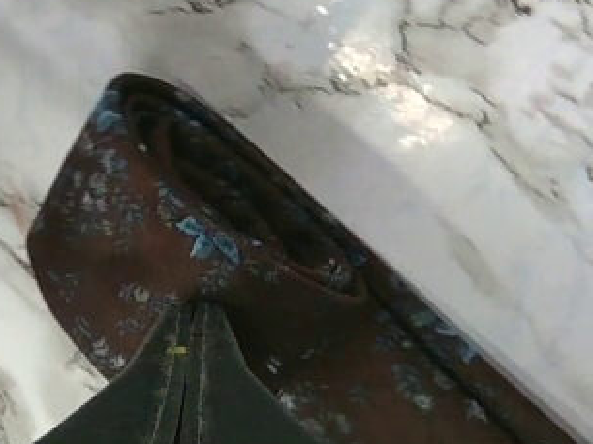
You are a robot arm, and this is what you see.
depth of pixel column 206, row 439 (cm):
8.3
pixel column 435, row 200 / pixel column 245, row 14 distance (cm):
6.0
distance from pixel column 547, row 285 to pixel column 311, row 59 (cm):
7.0
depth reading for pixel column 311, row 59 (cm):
17.2
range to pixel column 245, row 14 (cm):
17.5
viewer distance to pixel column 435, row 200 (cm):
16.9
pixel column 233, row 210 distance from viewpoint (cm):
16.3
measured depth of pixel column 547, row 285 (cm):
16.4
